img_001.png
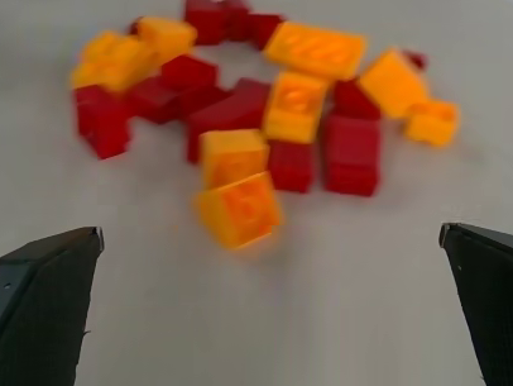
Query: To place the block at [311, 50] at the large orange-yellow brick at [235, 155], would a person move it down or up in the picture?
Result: Down
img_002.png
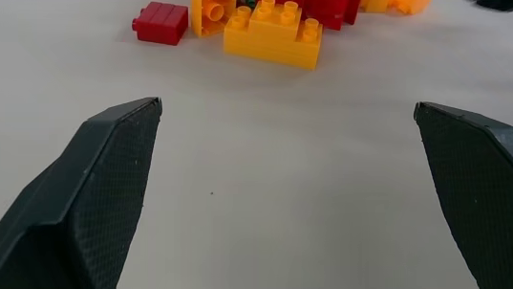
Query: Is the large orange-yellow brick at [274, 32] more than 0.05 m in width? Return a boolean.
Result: False
